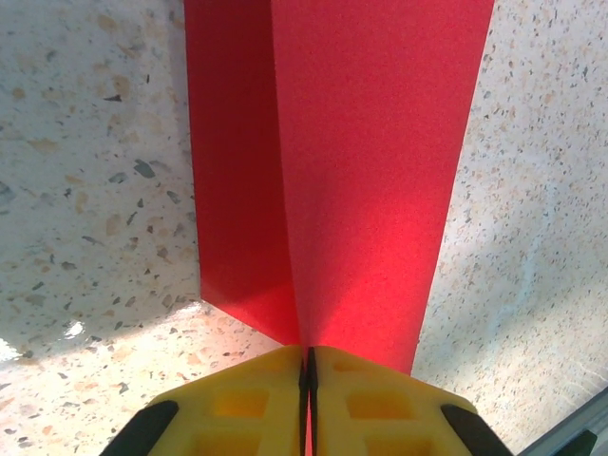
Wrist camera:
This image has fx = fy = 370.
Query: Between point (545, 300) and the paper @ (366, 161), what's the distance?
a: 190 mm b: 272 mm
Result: a: 190 mm
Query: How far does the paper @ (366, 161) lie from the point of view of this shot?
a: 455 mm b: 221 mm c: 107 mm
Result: c: 107 mm
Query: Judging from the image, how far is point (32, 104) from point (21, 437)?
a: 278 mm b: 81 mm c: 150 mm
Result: b: 81 mm
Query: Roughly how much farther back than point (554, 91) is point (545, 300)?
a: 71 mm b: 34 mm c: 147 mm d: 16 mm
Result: a: 71 mm
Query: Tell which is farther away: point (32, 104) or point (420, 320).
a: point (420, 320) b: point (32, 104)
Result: a: point (420, 320)
